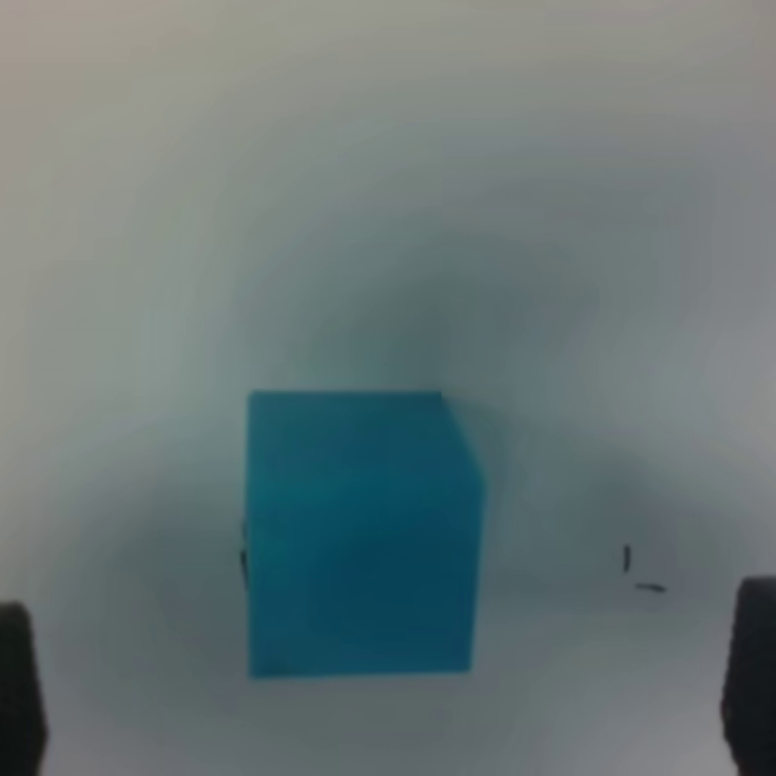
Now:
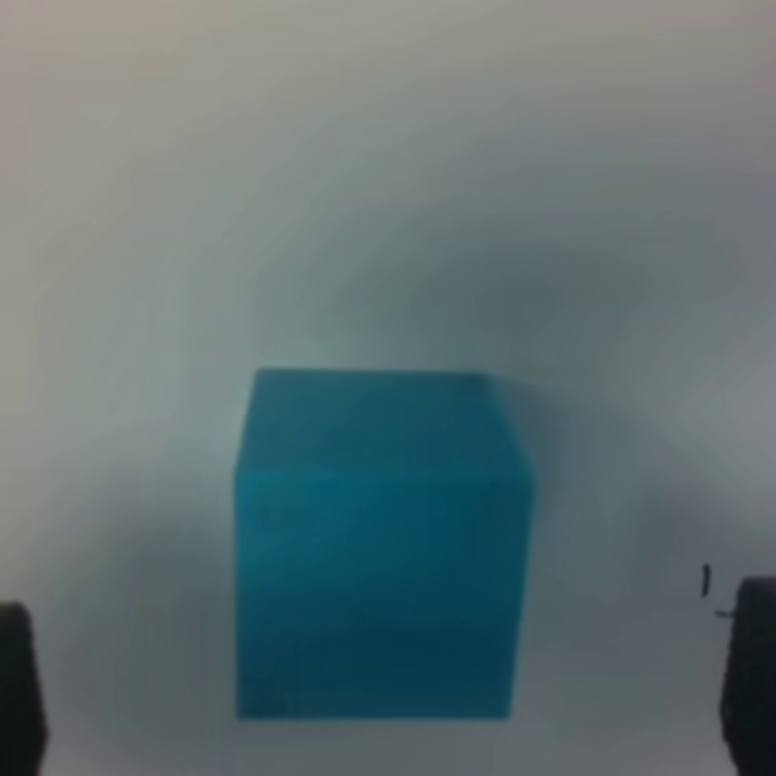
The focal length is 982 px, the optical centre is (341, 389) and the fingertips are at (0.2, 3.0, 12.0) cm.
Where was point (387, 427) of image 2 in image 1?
[363, 439]
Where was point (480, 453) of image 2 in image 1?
[442, 459]
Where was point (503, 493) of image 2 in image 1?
[460, 496]
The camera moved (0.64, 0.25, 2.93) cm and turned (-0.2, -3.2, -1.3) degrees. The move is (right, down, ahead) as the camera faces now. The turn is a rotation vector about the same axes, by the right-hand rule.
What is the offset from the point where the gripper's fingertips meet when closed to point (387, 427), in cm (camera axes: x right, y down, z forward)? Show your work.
Same point in image 1: (363, 439)
Lens distortion: small
With the camera's turn undone = (363, 439) rotated by (0.2, 3.2, 1.3) degrees = (417, 437)
Disparity in x = 417 − 387 = 30 px
Pixels from centre = 417 − 341 = 76 px
Depth = (focal length × move right − pixels from centre × move ahead) / disparity = (982 × 0.64 − 76 × 2.93) / 30 = (628.48 − 222.68) / 30 = 405.8 / 30 = 13.5 cm
Right of the camera = (x − centre x) × depth / focal length = (387 − 341) × 13.5 / 982 = 0.6 cm
Down from the camera = (y − centre y) × depth / focal length = (427 − 389) × 13.5 / 982 = 0.5 cm
From the fingertips = (right, down, depth) − fingertips = (0.6, 0.5, 13.5) − (0.2, 3.0, 12.0) = (0.4, -2.5, 1.5) cm
Between the fingers? no
